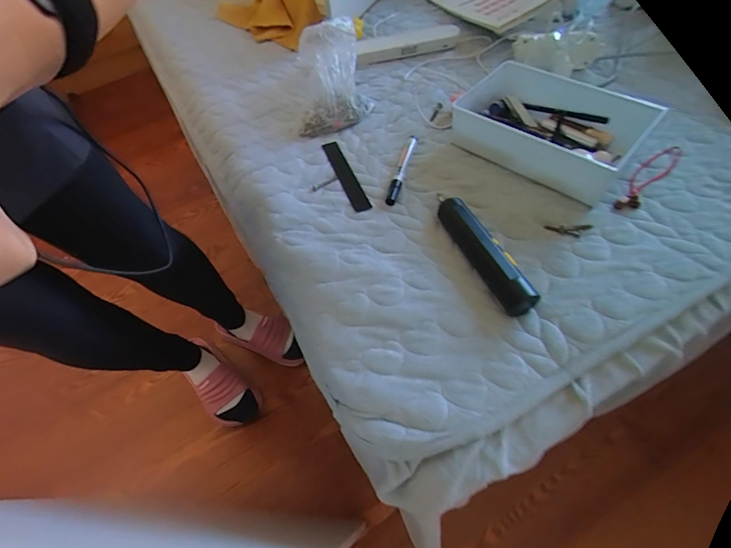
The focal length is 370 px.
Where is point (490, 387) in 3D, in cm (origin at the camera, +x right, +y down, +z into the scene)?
(11.7, 10.6, 34.9)

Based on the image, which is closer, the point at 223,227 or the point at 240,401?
the point at 240,401

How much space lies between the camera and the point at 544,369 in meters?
0.357

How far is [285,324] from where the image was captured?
80.7 centimetres

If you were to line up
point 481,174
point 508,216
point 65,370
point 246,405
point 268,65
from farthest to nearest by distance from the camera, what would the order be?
point 65,370 → point 246,405 → point 268,65 → point 481,174 → point 508,216

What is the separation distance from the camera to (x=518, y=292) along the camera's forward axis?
1.250 ft

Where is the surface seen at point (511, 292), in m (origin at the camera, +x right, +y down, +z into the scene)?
(0.151, 0.019, 0.386)

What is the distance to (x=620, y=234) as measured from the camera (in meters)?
0.436

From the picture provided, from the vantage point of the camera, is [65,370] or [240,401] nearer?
[240,401]

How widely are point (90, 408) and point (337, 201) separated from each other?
0.778 metres

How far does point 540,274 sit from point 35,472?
1020 millimetres

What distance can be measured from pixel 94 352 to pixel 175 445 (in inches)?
14.15

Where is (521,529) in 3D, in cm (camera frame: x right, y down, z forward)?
(28.3, 46.4, 67.8)

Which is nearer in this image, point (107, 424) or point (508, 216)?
point (508, 216)

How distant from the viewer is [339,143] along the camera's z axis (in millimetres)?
570

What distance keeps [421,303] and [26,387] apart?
985mm

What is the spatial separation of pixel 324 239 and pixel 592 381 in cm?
32.1

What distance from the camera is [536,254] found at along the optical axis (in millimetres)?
431

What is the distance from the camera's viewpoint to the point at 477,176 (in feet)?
1.661

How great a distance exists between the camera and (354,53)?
0.586 metres

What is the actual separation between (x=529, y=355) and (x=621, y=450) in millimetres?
559

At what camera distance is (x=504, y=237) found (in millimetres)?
449

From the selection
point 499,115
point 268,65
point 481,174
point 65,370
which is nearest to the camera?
point 481,174
